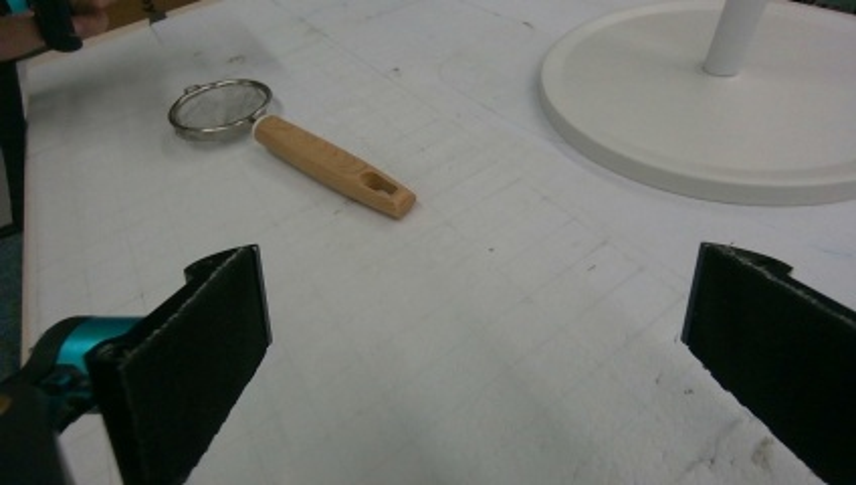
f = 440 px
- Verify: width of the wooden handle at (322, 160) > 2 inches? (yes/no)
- no
